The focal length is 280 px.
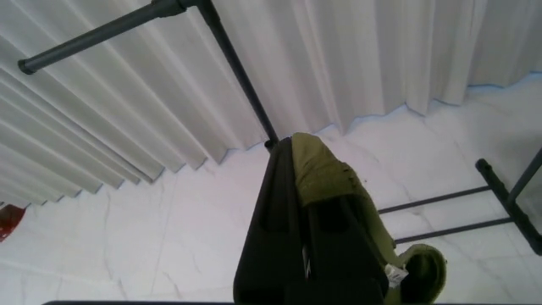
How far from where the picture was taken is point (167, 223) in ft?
5.39

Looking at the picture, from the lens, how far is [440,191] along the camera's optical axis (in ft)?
3.93

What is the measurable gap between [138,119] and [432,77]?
1.47 metres

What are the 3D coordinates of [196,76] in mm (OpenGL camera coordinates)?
(-347, 364, -1287)

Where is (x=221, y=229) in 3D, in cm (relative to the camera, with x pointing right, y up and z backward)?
(-26.2, -40.9, -148.7)

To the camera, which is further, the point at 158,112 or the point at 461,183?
the point at 158,112

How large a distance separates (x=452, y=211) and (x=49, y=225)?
8.542 ft

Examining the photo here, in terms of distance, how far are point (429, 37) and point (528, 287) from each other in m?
0.97

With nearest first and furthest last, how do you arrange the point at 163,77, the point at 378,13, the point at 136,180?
the point at 378,13 → the point at 163,77 → the point at 136,180

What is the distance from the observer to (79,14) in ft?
3.36

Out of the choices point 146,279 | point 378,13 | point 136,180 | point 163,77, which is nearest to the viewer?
point 378,13

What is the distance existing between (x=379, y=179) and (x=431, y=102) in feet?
1.78

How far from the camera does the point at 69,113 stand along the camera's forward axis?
141.1 centimetres

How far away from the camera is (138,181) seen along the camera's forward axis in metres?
1.93

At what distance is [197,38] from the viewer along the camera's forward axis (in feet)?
3.69

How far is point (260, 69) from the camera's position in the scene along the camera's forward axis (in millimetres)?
1312

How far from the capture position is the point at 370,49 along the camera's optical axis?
1.22 meters

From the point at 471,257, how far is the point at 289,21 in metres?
1.16

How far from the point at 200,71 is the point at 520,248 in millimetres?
1457

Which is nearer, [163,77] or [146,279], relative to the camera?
[163,77]

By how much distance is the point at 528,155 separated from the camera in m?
1.15

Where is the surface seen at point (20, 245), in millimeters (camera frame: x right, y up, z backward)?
(-1865, -683, -2026)

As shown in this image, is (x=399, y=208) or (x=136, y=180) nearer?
(x=399, y=208)
